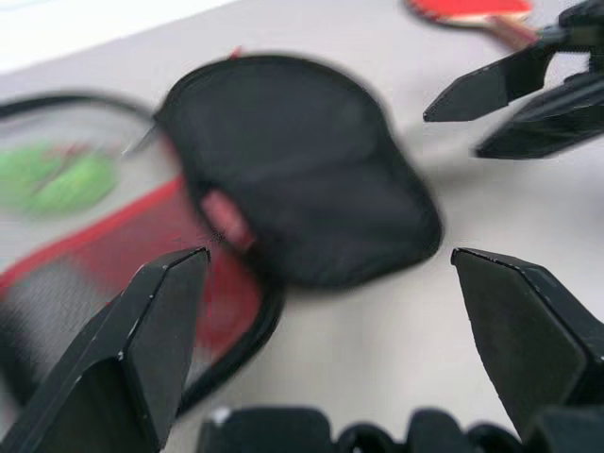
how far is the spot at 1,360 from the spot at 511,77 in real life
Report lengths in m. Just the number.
0.304
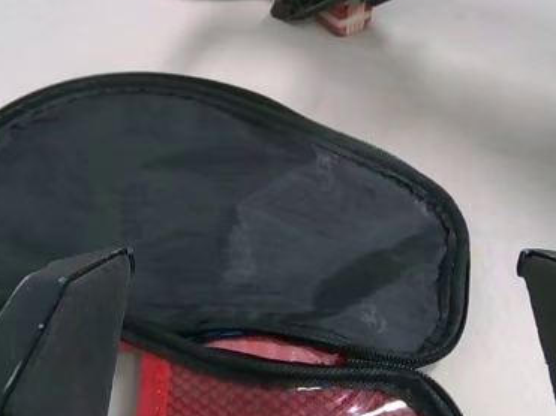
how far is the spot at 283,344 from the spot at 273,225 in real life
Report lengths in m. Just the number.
0.068
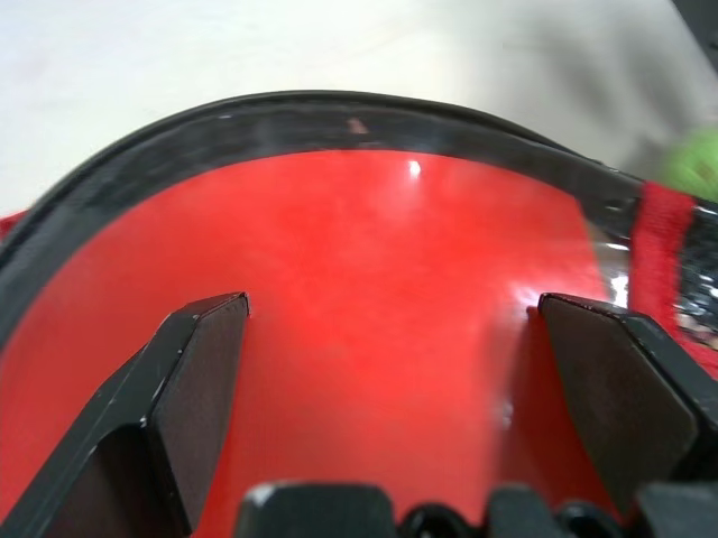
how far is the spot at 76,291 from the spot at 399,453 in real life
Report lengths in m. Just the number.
0.083
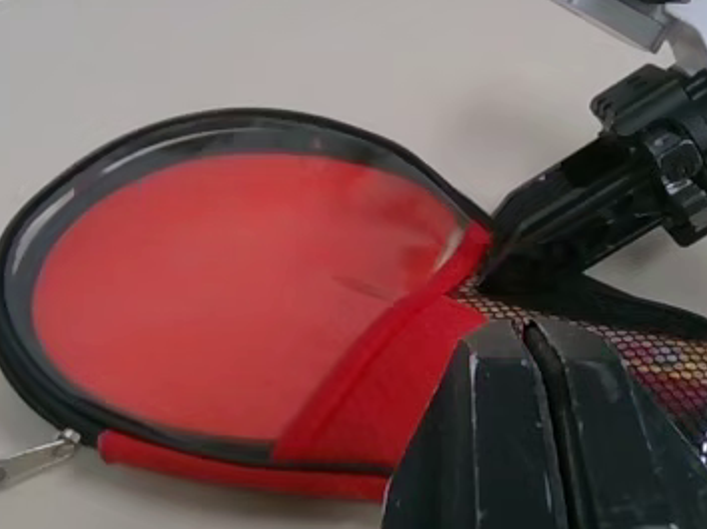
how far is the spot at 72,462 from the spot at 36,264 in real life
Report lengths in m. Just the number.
0.090
